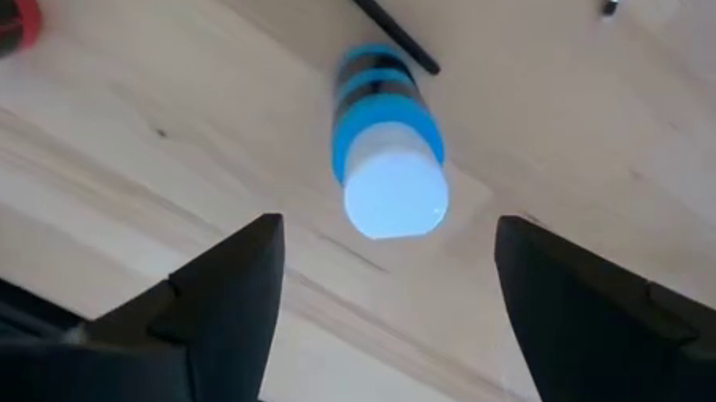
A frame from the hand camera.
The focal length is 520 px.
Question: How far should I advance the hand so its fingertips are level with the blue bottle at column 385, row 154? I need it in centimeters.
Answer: 2

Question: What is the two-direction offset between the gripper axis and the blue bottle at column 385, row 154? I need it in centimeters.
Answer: 0 left, 1 up

